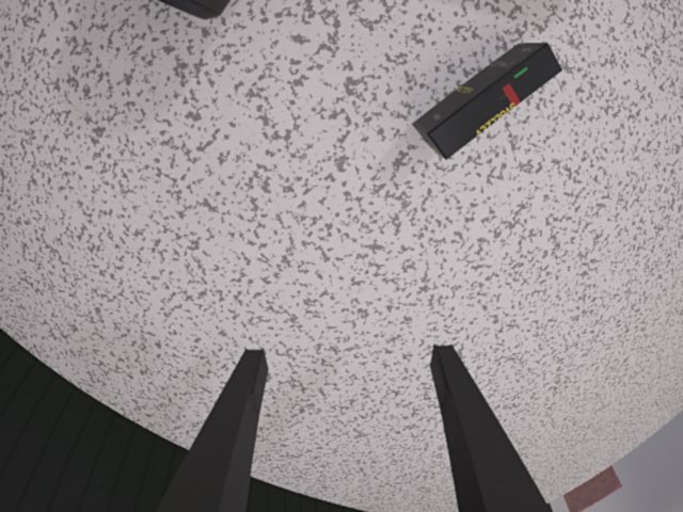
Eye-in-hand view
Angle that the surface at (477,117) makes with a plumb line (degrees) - 90 degrees
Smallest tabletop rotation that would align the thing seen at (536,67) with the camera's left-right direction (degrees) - 41 degrees
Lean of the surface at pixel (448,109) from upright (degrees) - 1 degree
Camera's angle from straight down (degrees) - 30 degrees
